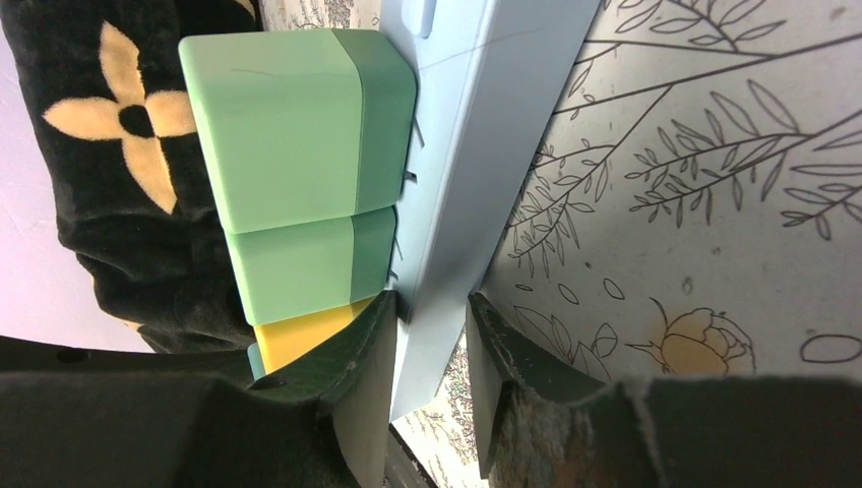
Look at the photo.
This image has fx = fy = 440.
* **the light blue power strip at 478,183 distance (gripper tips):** 0.057m
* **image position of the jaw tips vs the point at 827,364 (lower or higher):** higher
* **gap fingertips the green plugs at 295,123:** 0.080m
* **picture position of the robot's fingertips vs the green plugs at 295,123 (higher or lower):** lower
